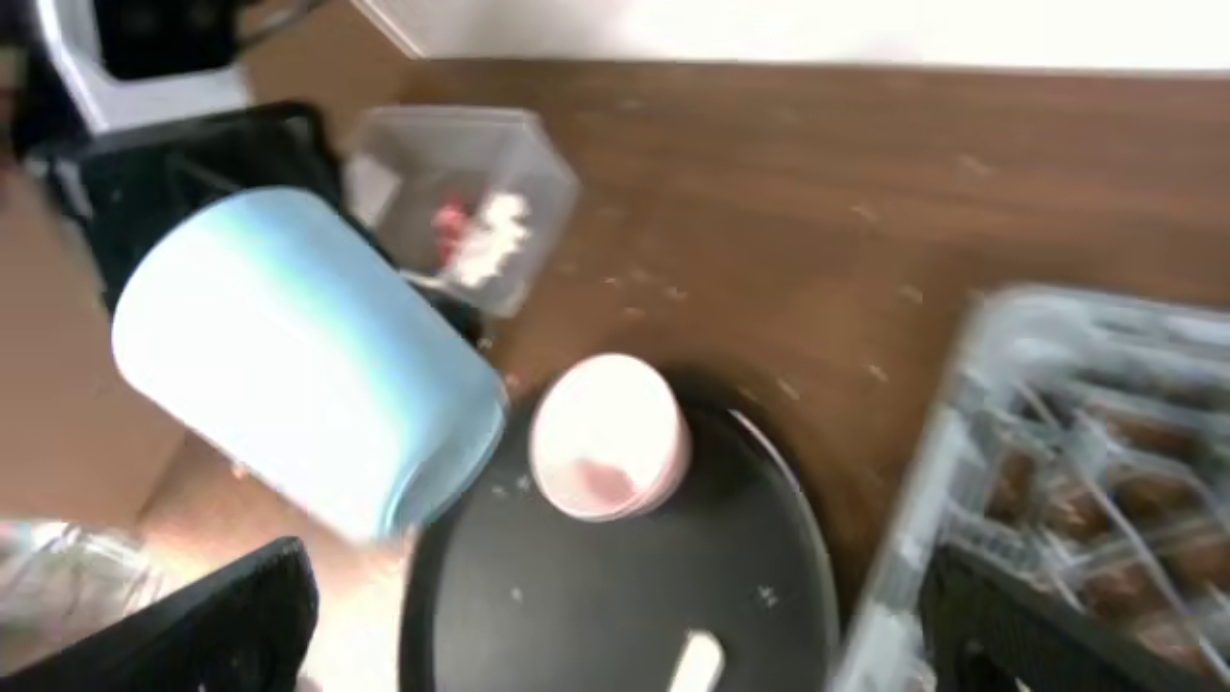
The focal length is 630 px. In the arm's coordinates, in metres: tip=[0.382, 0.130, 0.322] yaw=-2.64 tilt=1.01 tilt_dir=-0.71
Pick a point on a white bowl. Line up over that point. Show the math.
White bowl: at (608, 433)
Going straight down, the gripper lands at: (873, 640)
Error right in the image: about -0.186 m
Error up in the image: about 0.157 m
Image right, in the arm's axes = (cos(yaw), sin(yaw)) = (cos(-2.64), sin(-2.64)) = (-0.877, -0.481)
Image up, in the arm's axes = (-sin(yaw), cos(yaw)) = (0.481, -0.877)
Move = error right * image right + error up * image up = -0.186 * (-0.877, -0.481) + 0.157 * (0.481, -0.877) = (0.239, -0.048) m
New position = tip + move = (0.382, 0.130) + (0.239, -0.048) = (0.621, 0.082) m
Length of the move = sqrt(0.239^2 + (-0.048)^2) = 0.244 m
Lined up before the move (within 0.02 m)? 0.244 >= 0.02, so no
